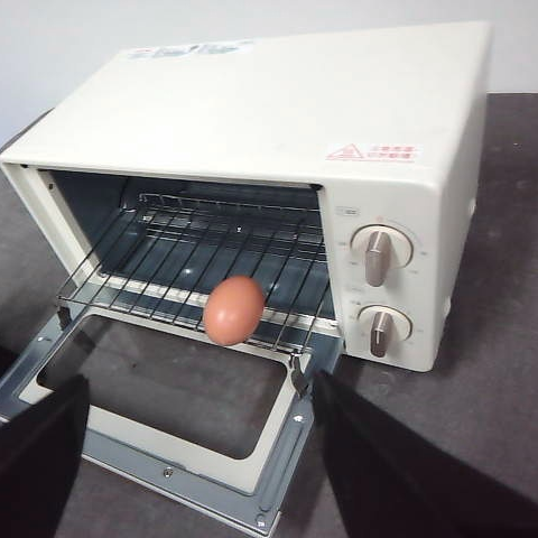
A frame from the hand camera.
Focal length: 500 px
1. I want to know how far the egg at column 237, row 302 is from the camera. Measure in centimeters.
Looks like 37.4 centimeters.
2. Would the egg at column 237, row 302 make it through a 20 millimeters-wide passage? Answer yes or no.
no
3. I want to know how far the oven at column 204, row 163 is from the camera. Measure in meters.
The oven at column 204, row 163 sits about 0.342 meters away.
